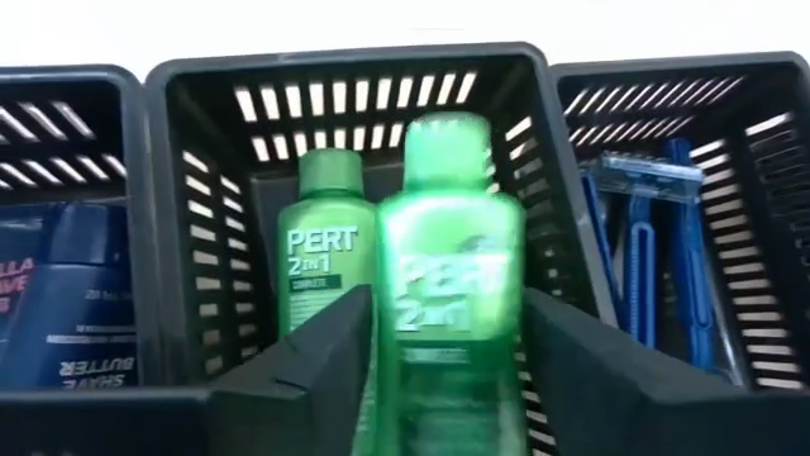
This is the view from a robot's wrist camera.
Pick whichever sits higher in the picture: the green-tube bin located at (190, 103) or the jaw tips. The green-tube bin located at (190, 103)
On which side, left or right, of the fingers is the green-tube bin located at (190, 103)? left
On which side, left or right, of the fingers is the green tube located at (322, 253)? left
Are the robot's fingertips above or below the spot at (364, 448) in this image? Above
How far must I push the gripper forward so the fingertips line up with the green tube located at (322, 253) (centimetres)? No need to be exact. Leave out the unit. 3
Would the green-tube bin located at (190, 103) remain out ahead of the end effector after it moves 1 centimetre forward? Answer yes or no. Yes
